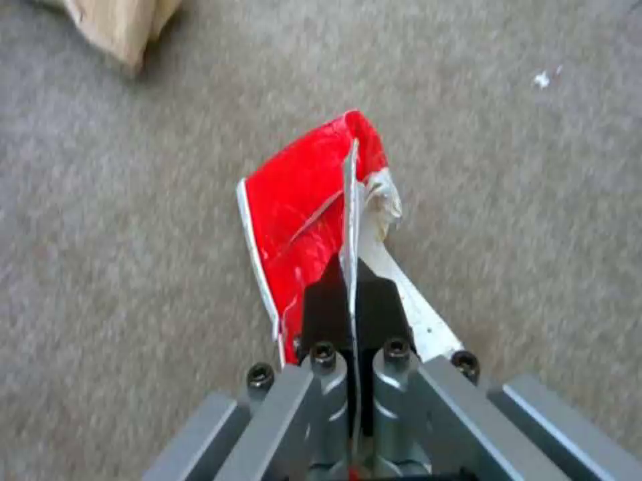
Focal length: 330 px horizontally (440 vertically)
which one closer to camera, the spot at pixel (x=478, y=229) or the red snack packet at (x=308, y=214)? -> The red snack packet at (x=308, y=214)
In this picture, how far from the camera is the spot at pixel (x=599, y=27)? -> ~265 millimeters
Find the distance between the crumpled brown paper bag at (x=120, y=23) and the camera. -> ~175 millimeters
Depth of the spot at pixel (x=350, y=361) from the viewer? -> ~95 millimeters
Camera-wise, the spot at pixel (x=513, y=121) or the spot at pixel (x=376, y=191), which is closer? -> The spot at pixel (x=376, y=191)
